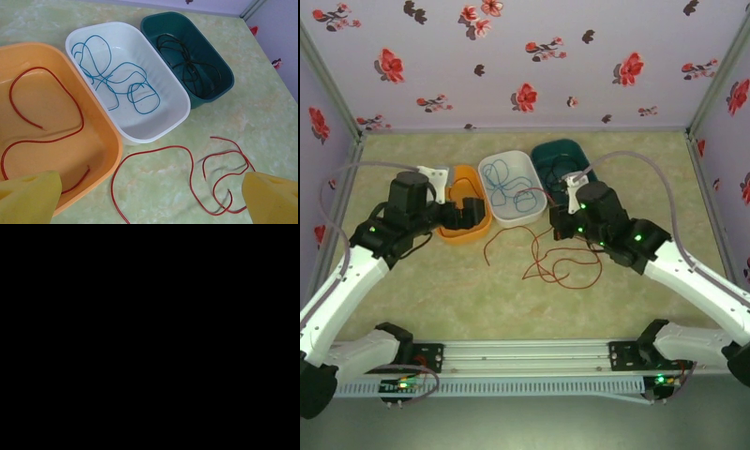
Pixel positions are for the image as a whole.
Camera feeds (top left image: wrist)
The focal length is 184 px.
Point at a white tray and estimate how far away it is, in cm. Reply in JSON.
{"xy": [181, 105], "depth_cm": 36.3}
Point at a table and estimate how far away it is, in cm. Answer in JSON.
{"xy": [261, 117], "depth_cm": 51.7}
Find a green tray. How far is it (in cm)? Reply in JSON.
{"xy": [223, 70], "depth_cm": 45.5}
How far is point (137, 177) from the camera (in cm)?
32.5
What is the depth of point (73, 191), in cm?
27.2
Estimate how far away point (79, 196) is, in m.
0.225
